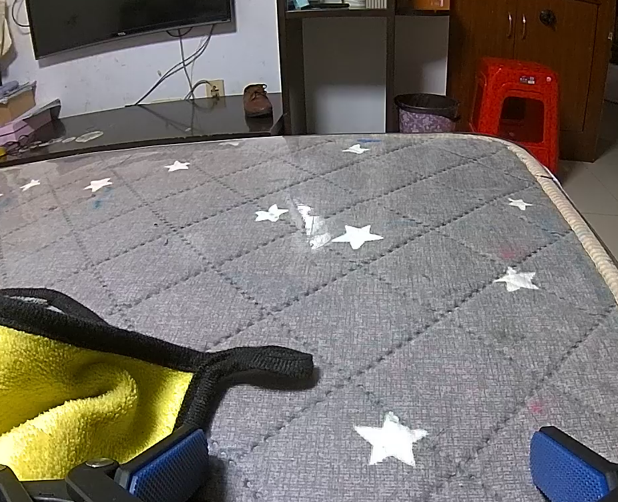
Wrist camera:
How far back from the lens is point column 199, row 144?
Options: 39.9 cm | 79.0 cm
39.9 cm
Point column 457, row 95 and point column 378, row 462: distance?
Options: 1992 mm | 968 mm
1992 mm
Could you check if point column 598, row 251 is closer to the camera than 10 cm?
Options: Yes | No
No
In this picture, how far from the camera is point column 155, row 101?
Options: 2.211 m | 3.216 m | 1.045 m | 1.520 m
2.211 m
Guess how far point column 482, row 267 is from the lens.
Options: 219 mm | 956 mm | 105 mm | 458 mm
219 mm
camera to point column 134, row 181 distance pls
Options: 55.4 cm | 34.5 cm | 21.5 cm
34.5 cm
